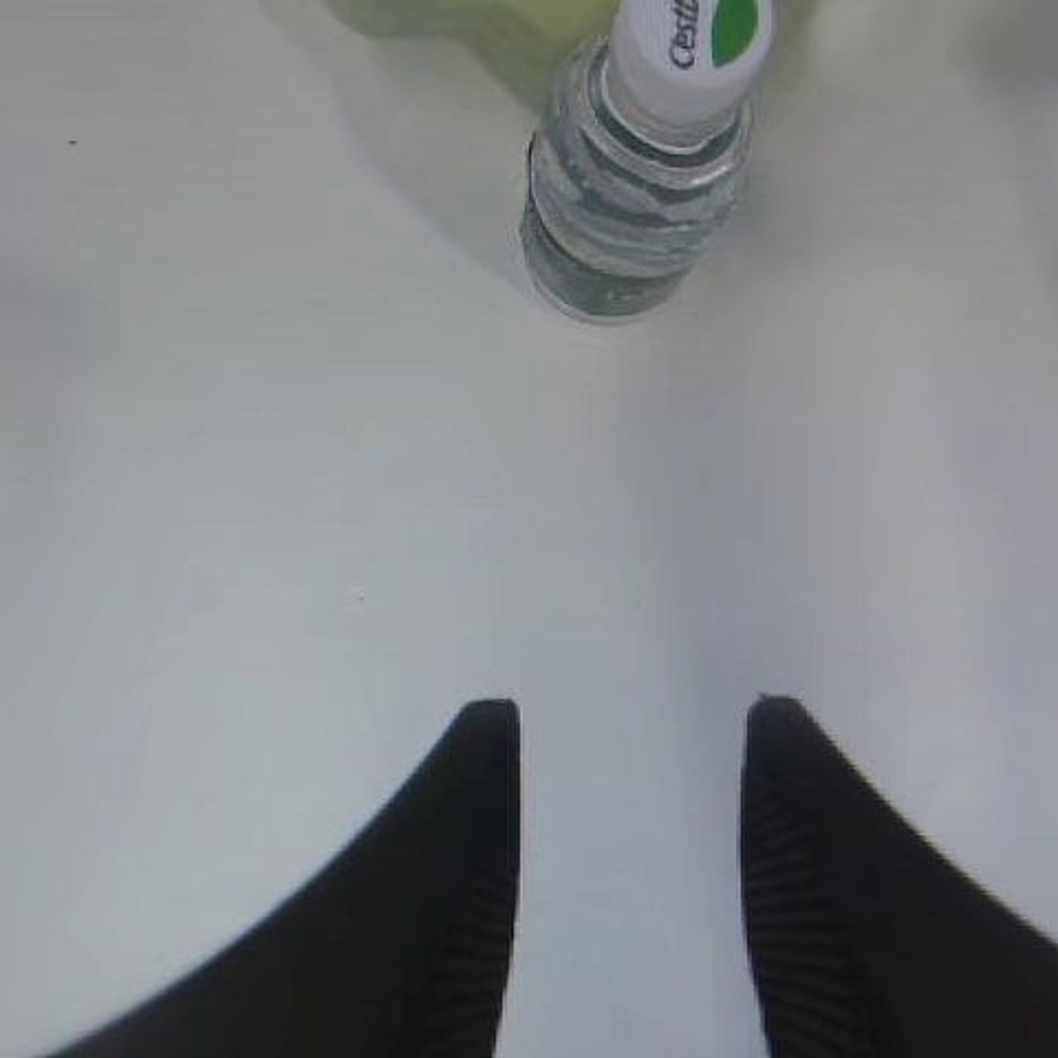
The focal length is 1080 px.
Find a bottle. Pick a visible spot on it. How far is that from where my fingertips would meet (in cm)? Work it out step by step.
Where the fingertips would meet: pixel (635, 813), depth: about 12.0 cm
Bottle: pixel (638, 153), depth: about 25.8 cm
Forward = object depth - fingertip depth = 25.8 - 12.0 = 13.8 cm
Right of the fingertips: about 0.4 cm
Down from the fingertips: about -11.6 cm
Straight-line distance = sqrt(forward^2 + right^2 + down^2) = sqrt(13.8^2 + 0.4^2 + (-11.6)^2) = 18.0 cm
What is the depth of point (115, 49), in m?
0.383
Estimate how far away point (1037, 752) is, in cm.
40.9
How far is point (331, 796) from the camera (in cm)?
37.9
